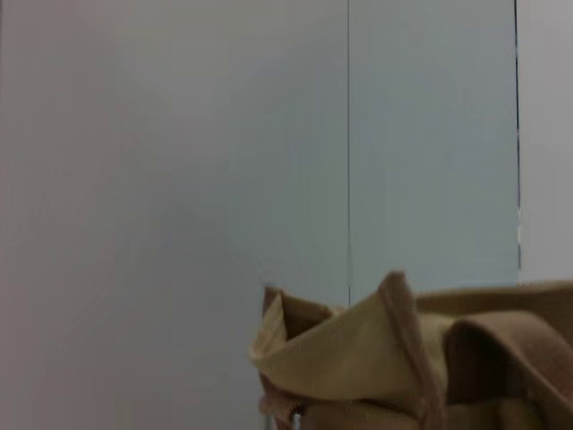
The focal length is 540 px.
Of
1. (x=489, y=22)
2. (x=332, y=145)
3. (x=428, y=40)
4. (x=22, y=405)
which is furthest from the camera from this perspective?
(x=489, y=22)

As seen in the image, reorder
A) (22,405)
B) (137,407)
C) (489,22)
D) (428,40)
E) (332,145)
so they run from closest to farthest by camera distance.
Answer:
1. (22,405)
2. (137,407)
3. (332,145)
4. (428,40)
5. (489,22)

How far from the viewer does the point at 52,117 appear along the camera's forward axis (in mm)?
455

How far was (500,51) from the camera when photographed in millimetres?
920

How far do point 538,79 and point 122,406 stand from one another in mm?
824

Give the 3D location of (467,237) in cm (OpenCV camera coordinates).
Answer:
(28.9, 3.2, 84.7)

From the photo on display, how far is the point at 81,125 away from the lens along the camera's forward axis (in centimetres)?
47.0

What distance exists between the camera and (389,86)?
73.6cm

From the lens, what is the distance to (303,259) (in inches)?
24.74

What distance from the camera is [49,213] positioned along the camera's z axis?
453 mm

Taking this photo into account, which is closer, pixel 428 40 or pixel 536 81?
pixel 428 40

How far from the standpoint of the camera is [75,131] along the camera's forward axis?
1.532 feet

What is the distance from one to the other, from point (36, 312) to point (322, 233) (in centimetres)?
32.7

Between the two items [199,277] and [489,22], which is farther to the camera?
[489,22]

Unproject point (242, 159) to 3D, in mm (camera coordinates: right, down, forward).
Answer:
(-41, -61, 576)

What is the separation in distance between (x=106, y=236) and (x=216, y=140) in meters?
0.149

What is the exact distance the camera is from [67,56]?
1.517 feet

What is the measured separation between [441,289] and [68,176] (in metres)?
0.551

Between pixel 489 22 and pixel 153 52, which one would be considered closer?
pixel 153 52

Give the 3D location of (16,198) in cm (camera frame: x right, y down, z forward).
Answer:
(-21.0, -1.5, 43.8)

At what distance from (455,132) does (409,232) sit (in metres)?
0.190

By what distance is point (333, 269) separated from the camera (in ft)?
2.165

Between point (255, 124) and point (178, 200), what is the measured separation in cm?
12.5
